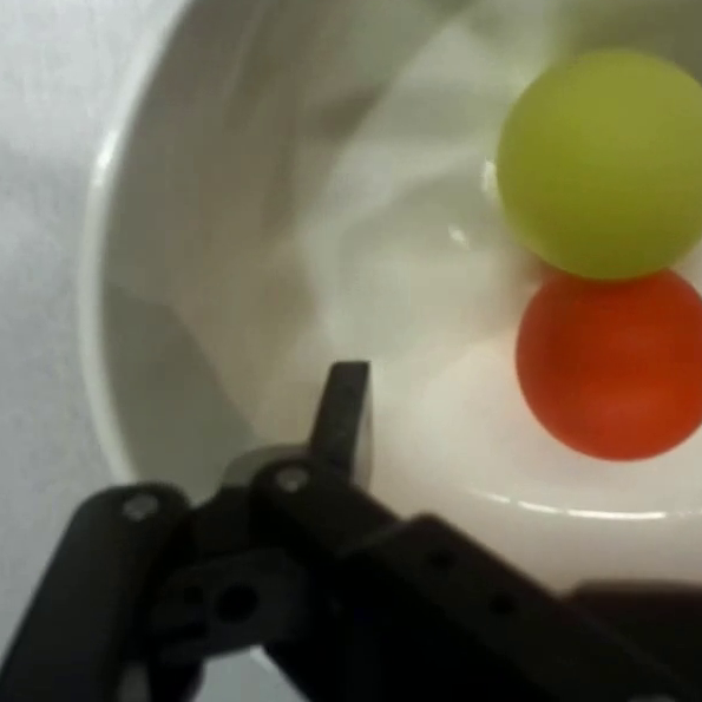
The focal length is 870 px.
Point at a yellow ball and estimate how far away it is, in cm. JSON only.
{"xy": [615, 166], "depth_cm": 12.8}
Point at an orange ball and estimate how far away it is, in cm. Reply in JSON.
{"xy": [621, 340], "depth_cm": 15.5}
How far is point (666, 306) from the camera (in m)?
0.155
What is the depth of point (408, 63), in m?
0.140
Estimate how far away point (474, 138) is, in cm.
15.5
